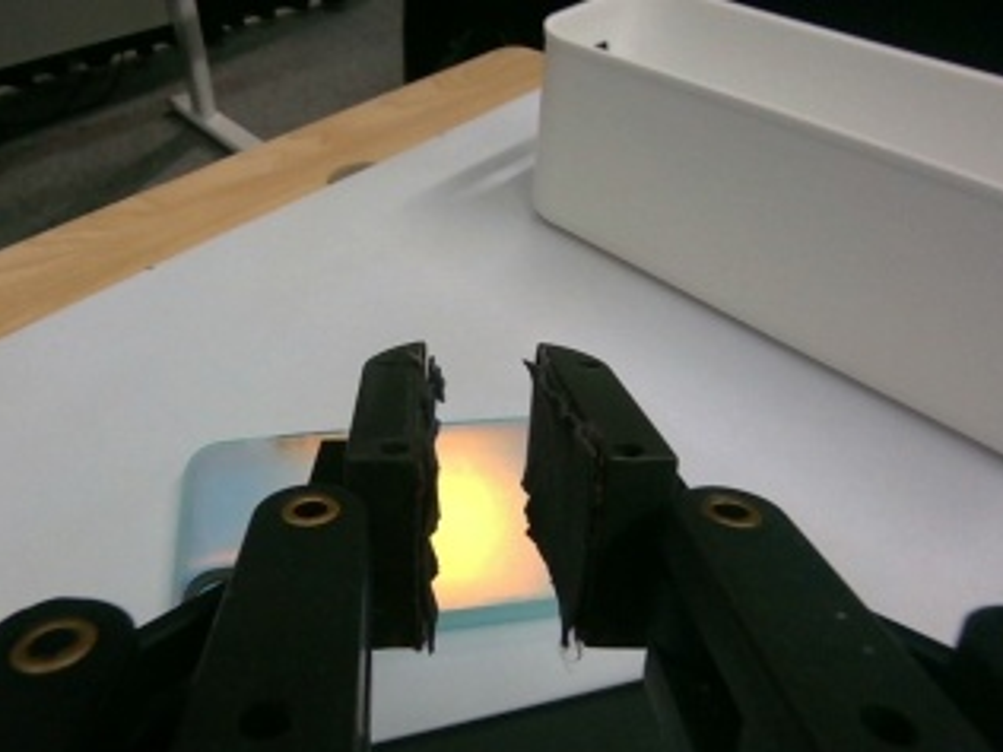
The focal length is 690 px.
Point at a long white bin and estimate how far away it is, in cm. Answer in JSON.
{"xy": [839, 182], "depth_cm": 24.1}
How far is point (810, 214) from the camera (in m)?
0.25
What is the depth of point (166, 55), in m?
2.04
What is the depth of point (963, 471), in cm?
25.3
